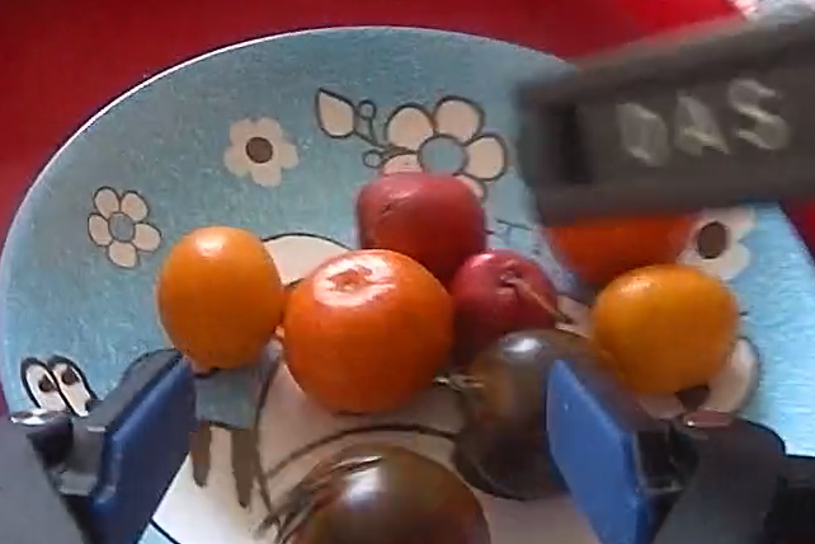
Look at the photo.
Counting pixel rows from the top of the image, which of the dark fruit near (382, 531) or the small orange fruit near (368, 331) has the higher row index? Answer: the dark fruit
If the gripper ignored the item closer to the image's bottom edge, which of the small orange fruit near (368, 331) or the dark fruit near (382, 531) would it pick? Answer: the small orange fruit
